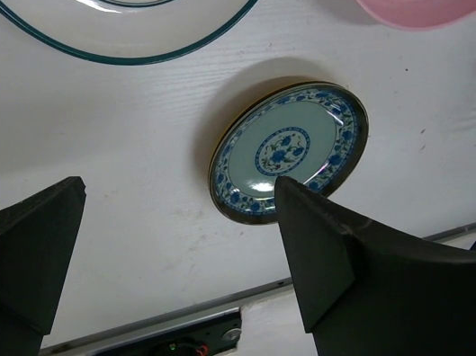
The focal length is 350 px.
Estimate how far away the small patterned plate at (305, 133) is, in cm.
29.5
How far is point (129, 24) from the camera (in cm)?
21.3
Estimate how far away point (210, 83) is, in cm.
26.2
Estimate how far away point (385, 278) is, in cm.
6.4
